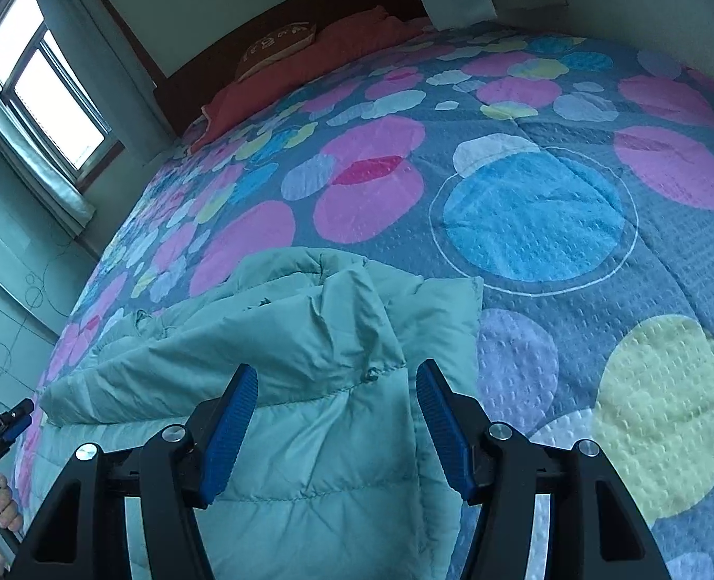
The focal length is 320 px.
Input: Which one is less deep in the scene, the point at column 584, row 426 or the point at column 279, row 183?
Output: The point at column 584, row 426 is closer.
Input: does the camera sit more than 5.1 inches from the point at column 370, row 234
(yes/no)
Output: Yes.
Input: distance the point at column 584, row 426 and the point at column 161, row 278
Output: The distance is about 20.3 inches.
